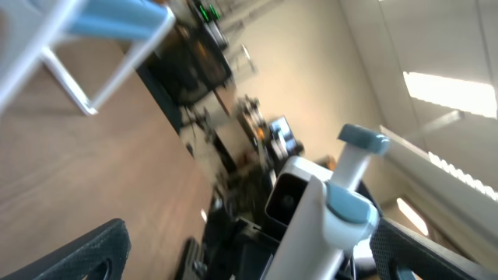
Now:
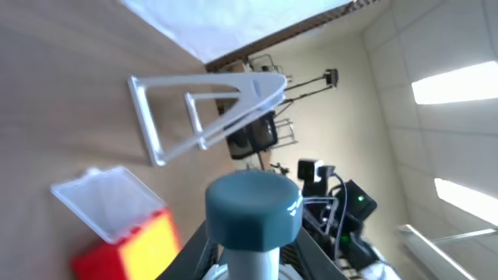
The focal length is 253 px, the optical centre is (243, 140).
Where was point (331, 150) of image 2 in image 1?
[297, 70]
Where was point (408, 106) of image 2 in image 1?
[369, 3]
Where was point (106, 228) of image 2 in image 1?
out of view
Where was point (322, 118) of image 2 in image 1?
[283, 37]
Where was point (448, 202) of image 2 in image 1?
[417, 95]
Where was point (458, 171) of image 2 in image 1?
[424, 61]
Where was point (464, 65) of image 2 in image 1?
out of view
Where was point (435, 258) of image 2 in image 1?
[408, 149]
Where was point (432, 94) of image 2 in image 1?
out of view
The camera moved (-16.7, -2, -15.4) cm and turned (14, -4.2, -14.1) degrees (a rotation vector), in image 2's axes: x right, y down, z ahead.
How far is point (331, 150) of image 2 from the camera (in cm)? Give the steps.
In image 1: (297, 70)
Lens distortion: small
Corrected for the turn = (297, 70) rotated by (-14, 4.2, 14.1) degrees = (323, 149)
Parallax in x = 323 - 331 = -8 px, too small to triangulate
Depth ~ 415.8 cm
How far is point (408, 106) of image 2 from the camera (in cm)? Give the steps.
In image 1: (369, 3)
Lens distortion: small
Corrected for the turn = (369, 3) rotated by (-14, 4.2, 14.1) degrees = (403, 105)
Parallax in x = 403 - 408 = -5 px, too small to triangulate
Depth ~ 356.1 cm
